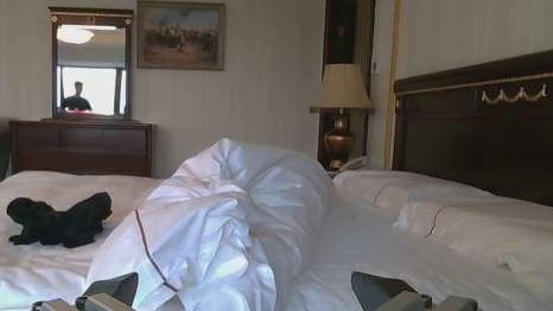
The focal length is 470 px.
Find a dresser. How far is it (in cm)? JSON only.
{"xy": [80, 147], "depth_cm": 387.1}
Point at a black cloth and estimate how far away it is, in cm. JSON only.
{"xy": [50, 227], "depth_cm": 115.5}
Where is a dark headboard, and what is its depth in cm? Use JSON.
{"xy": [507, 127], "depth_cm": 180.7}
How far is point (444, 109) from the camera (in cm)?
225.1
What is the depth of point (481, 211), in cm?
135.4
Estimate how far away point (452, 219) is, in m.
1.398
